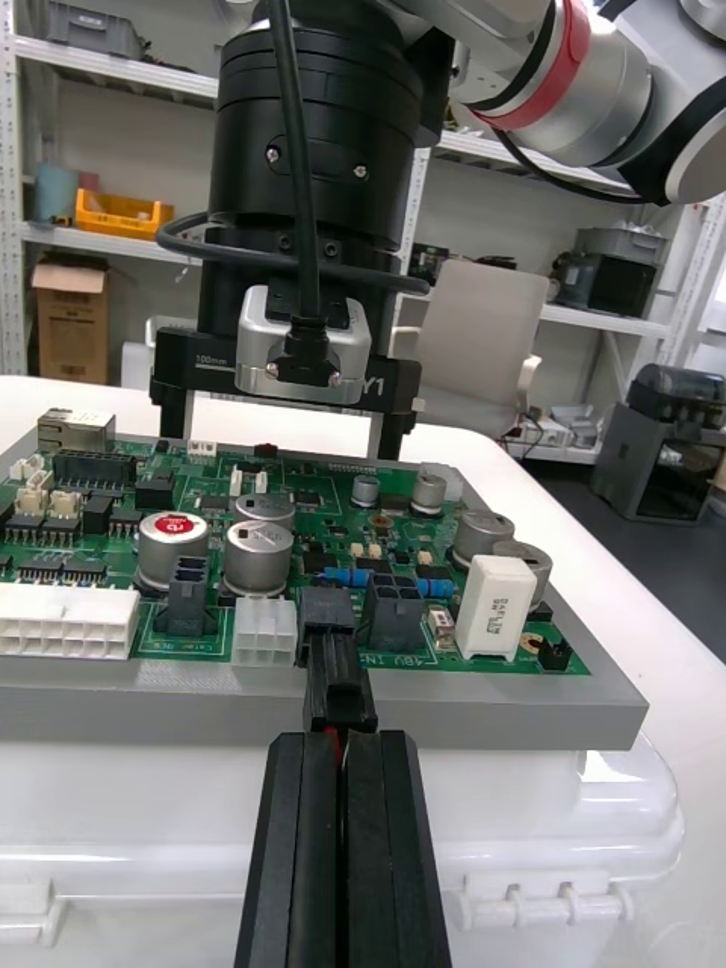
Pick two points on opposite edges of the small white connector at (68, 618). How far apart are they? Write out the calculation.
Actual span ≈ 1.6 cm
Endpoints: (67, 656), (70, 587)
Span in pixels = √((70 - 67)² + (656 - 587)²) = 69 px
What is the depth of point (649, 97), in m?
0.345
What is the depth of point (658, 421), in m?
2.657
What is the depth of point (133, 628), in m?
0.137
